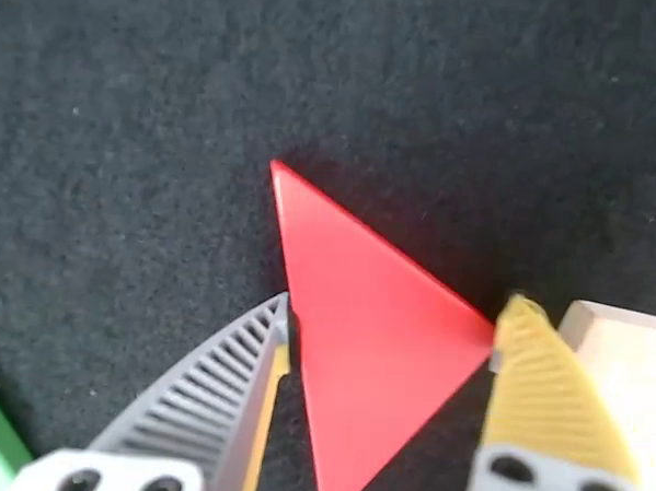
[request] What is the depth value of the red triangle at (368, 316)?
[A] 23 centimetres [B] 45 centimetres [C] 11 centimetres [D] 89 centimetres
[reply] [C]
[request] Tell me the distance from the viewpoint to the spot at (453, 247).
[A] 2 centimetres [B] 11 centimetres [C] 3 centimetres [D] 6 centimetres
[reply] [B]
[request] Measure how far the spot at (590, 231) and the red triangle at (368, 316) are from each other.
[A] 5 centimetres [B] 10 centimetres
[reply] [A]
